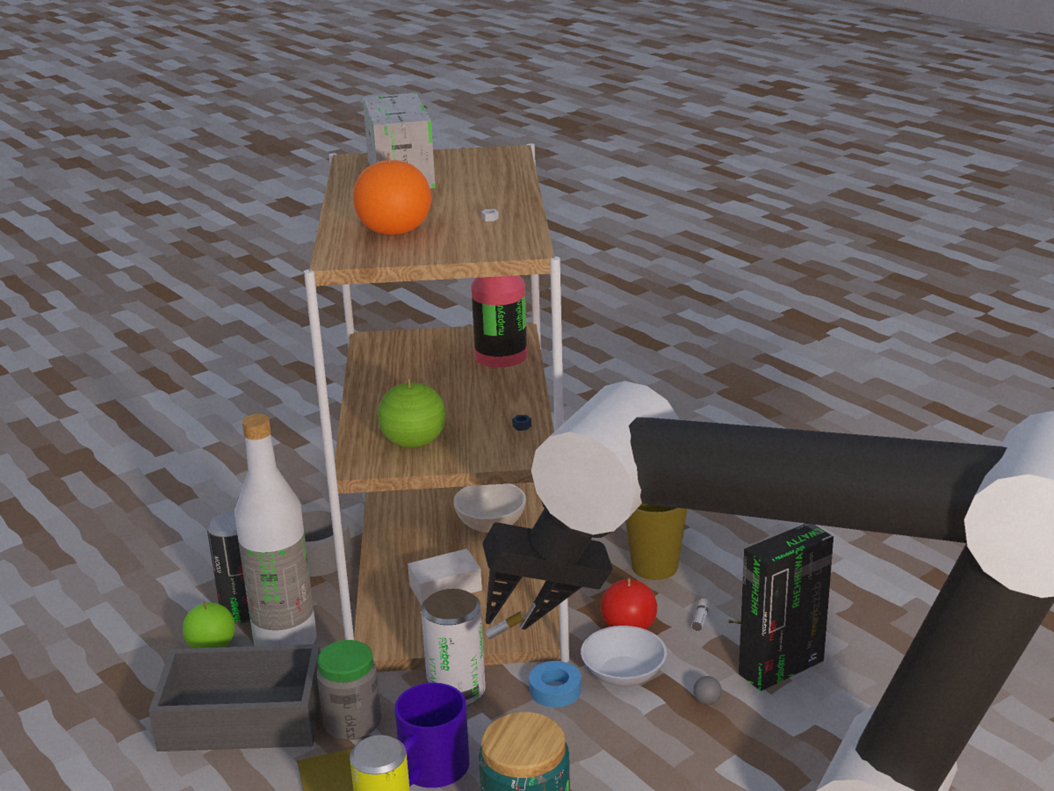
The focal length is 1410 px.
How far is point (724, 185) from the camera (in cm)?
315.6
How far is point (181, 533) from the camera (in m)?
1.933
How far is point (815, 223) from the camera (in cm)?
292.4
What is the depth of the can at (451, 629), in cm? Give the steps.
Physical size: about 10.9 cm
Edge pixels: (449, 589), (455, 687)
Size in the image = sqrt((455 - 449)^2 + (687 - 589)^2) = 98 px
Distance = focal length * physical size / size in the image = 1410 * 10.9 / 98 = 156.8 cm
